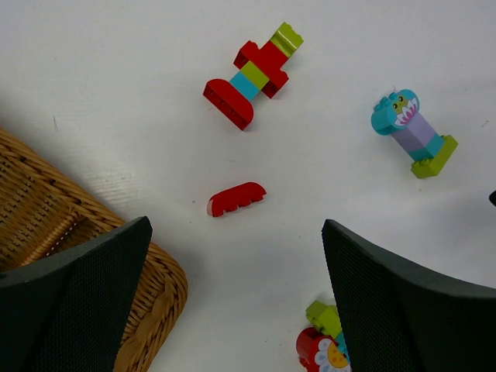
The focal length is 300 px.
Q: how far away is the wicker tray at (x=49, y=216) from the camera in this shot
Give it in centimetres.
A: 29.0
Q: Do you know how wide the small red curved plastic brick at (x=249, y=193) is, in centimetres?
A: 2.0
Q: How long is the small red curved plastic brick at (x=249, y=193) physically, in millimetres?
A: 64
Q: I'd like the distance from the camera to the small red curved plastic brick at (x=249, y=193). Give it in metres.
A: 0.327
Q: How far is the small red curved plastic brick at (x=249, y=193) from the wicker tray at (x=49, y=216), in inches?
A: 7.8
